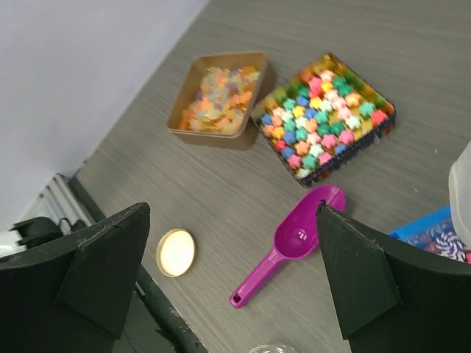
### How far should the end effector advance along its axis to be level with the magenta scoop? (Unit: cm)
12 cm more.

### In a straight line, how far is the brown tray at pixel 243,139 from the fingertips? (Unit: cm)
Distance is 38 cm.

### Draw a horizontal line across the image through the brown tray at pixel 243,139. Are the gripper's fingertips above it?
No.

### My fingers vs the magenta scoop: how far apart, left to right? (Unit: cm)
It's 9 cm to the right.

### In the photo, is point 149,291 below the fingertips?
Yes.

